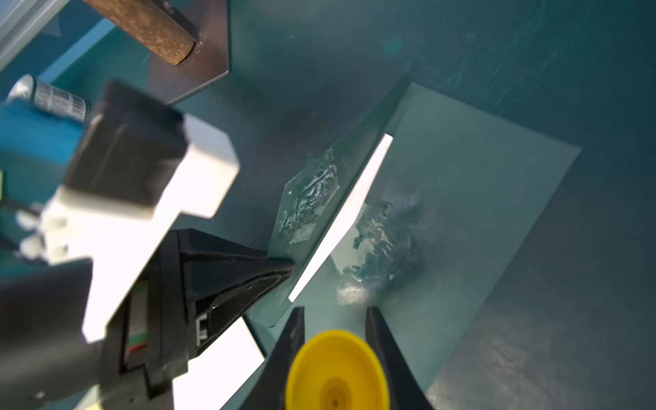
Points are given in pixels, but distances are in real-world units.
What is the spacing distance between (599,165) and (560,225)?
0.137 feet

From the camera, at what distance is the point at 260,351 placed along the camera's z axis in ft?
0.632

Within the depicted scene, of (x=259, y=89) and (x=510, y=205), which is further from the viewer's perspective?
(x=259, y=89)

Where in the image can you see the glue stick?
(335, 369)

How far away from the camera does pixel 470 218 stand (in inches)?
6.22

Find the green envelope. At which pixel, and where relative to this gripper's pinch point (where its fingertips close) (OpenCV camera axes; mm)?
[461, 213], offset (88, -37, 66)

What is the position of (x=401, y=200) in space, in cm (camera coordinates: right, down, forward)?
(5.7, 0.6, 17.6)

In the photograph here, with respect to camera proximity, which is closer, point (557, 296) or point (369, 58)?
point (557, 296)

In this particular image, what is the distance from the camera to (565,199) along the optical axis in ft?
0.468

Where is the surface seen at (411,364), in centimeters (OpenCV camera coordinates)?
(5.6, 10.8, 15.3)

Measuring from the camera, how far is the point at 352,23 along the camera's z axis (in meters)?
0.224

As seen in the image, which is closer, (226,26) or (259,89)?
(259,89)

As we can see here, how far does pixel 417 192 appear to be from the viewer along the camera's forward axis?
0.173 meters

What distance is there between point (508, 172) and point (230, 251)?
7.62 inches

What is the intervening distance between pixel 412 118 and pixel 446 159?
1.60 inches

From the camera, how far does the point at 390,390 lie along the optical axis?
63 mm

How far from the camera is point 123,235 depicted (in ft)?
0.304

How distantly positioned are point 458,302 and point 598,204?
0.099 metres

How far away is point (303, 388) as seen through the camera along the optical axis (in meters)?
0.065
